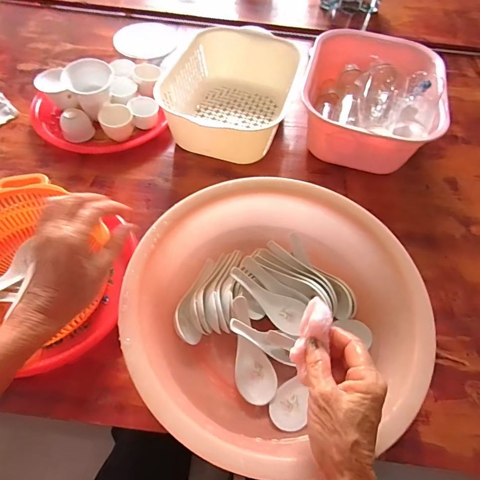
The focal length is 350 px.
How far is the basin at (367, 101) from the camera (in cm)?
63.0
